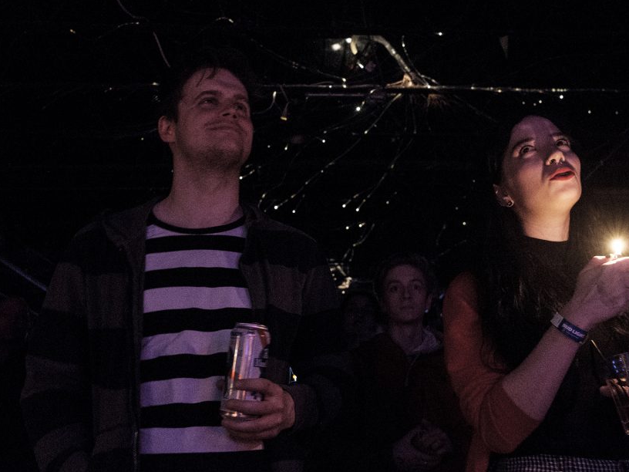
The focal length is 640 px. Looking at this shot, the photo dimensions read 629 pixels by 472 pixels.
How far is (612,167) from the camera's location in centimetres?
601

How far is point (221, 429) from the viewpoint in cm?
168

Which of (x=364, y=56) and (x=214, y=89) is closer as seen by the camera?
(x=214, y=89)

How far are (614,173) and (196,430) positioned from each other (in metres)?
5.66

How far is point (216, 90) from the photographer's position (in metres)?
2.12

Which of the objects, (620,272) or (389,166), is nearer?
(620,272)

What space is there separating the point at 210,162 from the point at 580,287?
115 cm

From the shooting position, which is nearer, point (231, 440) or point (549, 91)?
point (231, 440)

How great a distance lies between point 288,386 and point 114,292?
551mm

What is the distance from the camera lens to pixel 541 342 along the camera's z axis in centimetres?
160

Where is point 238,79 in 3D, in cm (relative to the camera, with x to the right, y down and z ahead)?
(-26, -54, 220)

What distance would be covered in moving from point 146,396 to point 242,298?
0.37 meters

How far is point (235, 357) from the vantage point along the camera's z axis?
1.51 m

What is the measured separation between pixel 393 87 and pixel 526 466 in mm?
3085

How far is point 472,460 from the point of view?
1.75 metres

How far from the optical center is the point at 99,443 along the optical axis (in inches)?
64.6

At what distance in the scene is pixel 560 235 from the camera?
2.01m

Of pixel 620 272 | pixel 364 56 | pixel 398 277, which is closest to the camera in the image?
pixel 620 272

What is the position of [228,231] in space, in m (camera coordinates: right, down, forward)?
(-0.26, -0.01, 1.99)

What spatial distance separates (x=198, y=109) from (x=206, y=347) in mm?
800

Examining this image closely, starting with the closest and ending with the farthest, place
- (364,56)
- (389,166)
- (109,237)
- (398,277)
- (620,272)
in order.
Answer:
1. (620,272)
2. (109,237)
3. (398,277)
4. (364,56)
5. (389,166)

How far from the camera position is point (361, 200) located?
23.3ft

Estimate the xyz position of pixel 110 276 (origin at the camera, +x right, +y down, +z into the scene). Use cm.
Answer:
(-57, 11, 183)
